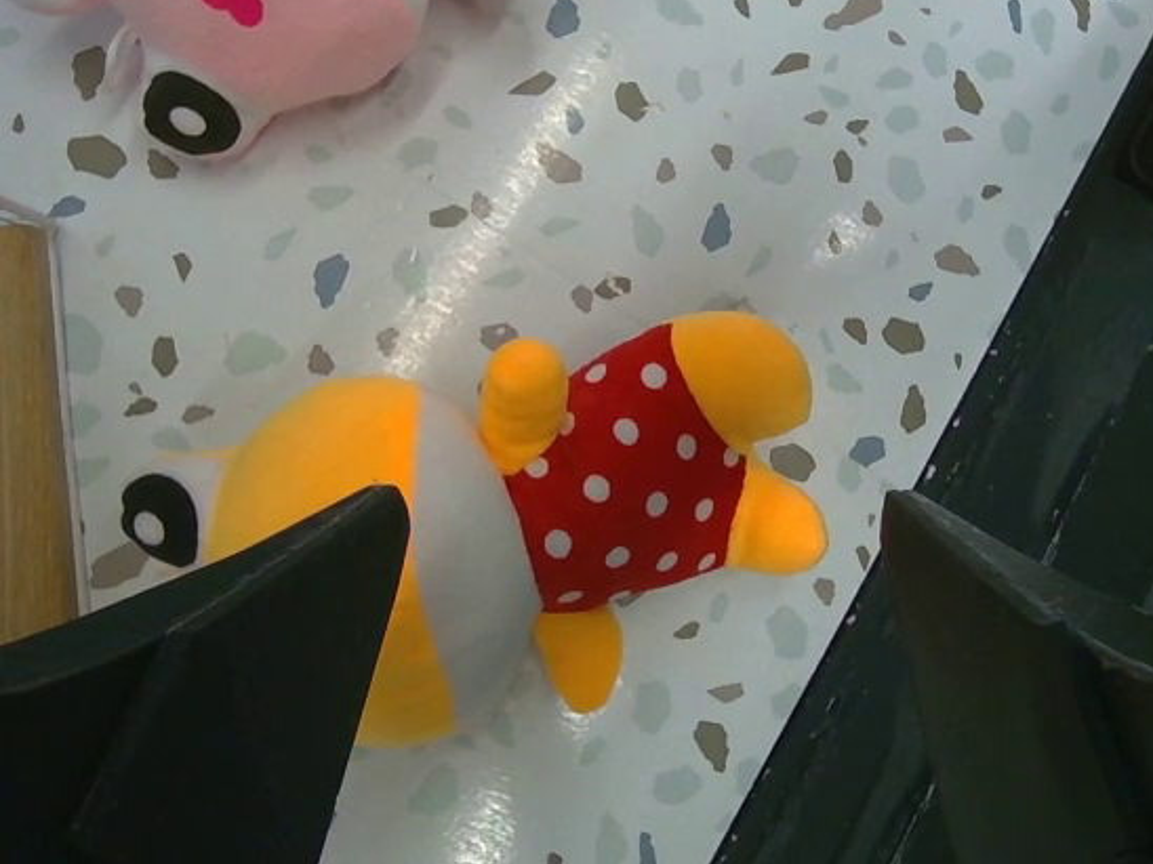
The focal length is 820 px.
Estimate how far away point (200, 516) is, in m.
0.219
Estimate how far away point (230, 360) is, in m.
0.286
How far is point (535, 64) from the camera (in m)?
0.316
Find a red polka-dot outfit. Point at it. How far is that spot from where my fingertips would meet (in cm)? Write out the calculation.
Where the fingertips would meet: at (641, 504), depth ≈ 14.8 cm
Red polka-dot outfit: at (628, 503), depth ≈ 24.3 cm
Forward = object depth - fingertip depth = 24.3 - 14.8 = 9.5 cm
Right of the fingertips ≈ -0.9 cm
Down from the fingertips ≈ 1.5 cm
Total distance = √(forward² + right² + down²) = √(9.5² + (-0.9)² + 1.5²) = 9.7 cm
